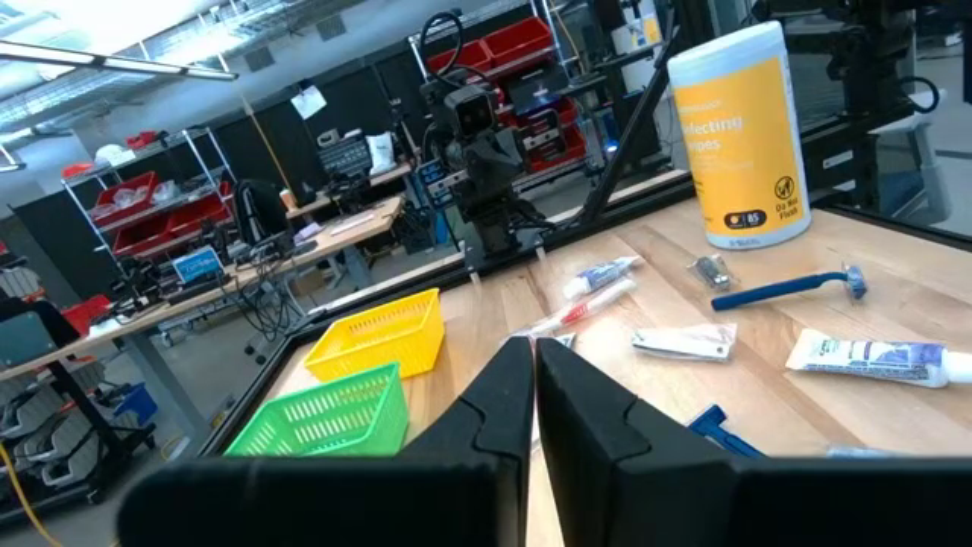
if the hand moves 0.5 meters straight ahead, does it still fall short of the blue razor @ 852,278
Answer in JSON.
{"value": false}
How far does the blue razor @ 852,278 sit to either side of the jaws (m)? Answer in JSON. Use signs: + is left.
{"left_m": -0.275}
